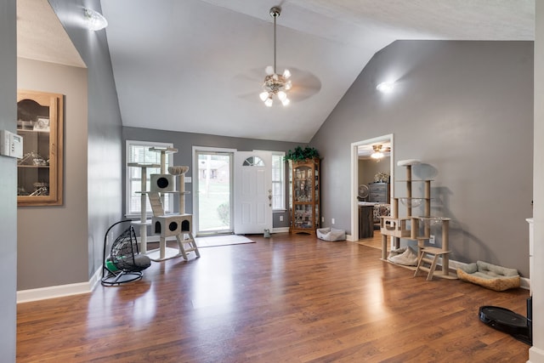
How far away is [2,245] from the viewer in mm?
1212

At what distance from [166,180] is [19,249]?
1.80 meters

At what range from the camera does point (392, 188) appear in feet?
14.5

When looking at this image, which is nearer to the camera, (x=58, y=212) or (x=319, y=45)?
(x=58, y=212)

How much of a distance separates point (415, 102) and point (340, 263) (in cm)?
278

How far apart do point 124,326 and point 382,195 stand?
27.1ft

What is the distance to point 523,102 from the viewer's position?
2.90 meters

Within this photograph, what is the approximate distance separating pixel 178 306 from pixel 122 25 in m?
3.67

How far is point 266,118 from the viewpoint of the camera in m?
5.85

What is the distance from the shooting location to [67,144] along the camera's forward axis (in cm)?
270

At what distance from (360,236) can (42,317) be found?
5.20m

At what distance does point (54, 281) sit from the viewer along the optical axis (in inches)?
104

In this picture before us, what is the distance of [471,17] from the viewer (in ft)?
7.71

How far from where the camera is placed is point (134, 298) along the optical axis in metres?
2.64

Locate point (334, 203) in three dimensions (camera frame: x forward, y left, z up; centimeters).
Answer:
(596, -144, -51)

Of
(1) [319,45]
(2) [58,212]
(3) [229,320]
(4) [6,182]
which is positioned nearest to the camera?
(4) [6,182]

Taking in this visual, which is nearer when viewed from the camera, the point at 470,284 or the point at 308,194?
the point at 470,284

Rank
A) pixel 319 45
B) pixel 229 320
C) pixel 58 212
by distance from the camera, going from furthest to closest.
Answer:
pixel 319 45 → pixel 58 212 → pixel 229 320

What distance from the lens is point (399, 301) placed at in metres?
2.58

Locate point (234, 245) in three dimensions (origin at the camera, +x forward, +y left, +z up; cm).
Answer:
(510, 75, -126)

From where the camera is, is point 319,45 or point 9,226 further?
point 319,45

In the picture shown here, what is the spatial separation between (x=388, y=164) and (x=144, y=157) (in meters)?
8.00

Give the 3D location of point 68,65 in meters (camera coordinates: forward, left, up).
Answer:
(2.70, 2.13, 1.21)
